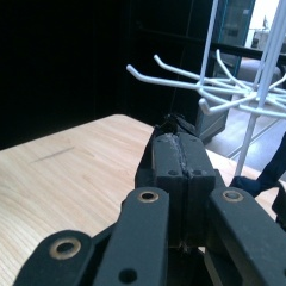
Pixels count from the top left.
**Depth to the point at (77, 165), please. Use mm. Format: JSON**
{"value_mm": 459}

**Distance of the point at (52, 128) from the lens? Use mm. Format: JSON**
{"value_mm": 1300}

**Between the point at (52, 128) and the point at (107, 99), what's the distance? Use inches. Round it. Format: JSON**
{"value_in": 15}

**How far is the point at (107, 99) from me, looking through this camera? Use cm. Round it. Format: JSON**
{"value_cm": 152}

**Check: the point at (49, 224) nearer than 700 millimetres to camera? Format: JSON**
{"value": true}

